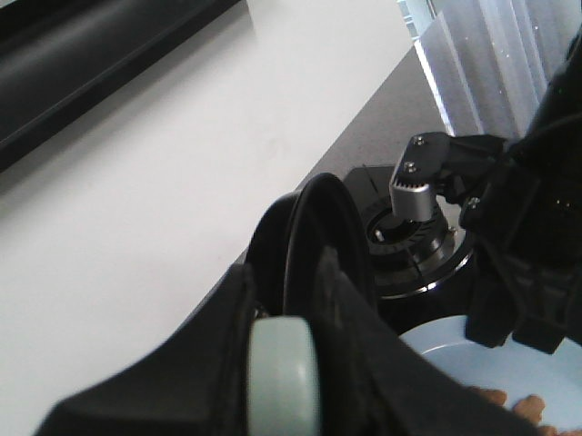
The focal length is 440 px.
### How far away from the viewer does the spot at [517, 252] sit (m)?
0.260 m

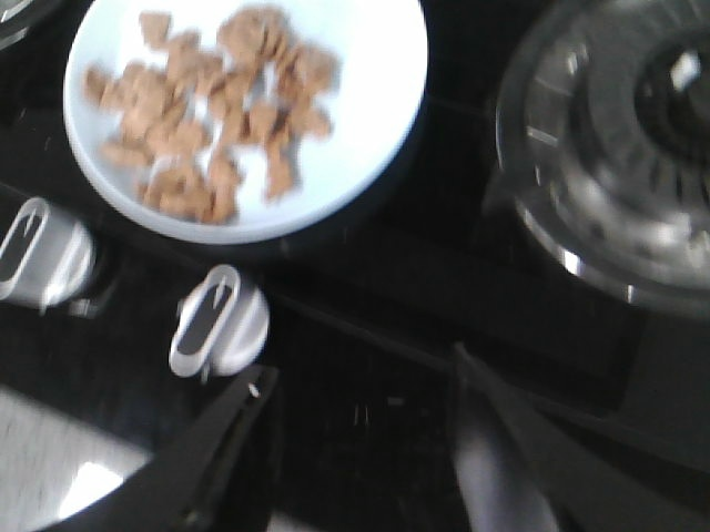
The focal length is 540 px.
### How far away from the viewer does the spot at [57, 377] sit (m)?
0.273 m

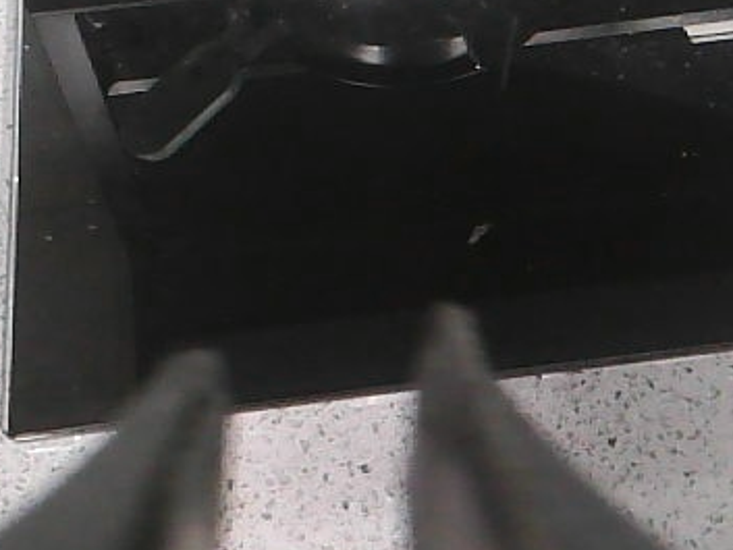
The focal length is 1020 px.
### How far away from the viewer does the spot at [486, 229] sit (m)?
0.320 m

